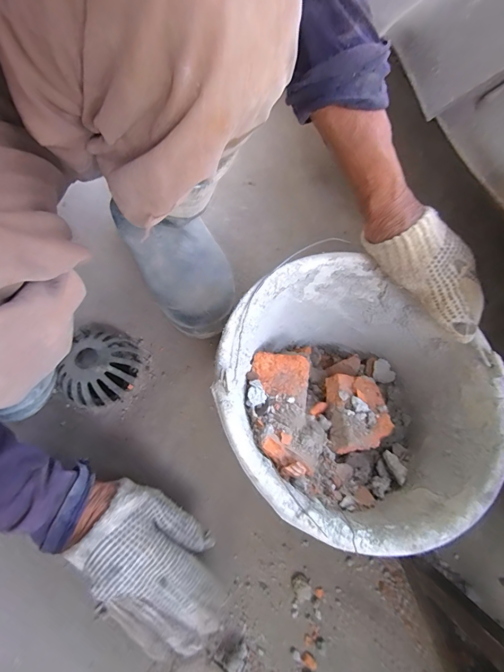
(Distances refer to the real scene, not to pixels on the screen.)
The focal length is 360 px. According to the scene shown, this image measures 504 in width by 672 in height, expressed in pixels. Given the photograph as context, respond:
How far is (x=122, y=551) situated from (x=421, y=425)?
0.313 m

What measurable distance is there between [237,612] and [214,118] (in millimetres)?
432

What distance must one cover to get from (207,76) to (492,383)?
305mm

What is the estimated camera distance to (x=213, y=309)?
43.8cm

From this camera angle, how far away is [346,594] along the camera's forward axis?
0.365 m

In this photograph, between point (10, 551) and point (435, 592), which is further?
point (10, 551)

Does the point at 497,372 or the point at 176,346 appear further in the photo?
the point at 176,346

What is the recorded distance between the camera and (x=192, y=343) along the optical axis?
19.40 inches

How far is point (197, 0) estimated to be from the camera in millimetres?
146

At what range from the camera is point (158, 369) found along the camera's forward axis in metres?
0.479

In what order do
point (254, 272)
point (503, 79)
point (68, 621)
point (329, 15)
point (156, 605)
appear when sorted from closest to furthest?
point (329, 15) → point (503, 79) → point (156, 605) → point (68, 621) → point (254, 272)

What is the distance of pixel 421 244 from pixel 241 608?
1.275 ft

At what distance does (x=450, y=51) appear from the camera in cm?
27.8

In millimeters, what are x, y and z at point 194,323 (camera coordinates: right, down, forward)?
(-70, -15, 439)

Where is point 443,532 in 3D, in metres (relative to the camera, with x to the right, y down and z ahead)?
(0.136, 0.139, 0.254)

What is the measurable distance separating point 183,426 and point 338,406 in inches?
7.88

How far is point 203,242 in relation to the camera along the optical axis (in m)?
0.511

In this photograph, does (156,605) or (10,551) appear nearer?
(156,605)

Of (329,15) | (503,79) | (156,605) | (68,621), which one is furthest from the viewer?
(68,621)

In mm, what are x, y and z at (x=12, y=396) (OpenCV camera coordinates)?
(-164, 41, 246)

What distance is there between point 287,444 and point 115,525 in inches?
6.77

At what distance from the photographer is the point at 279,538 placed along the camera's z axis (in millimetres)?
389

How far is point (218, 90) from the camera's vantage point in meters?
0.181
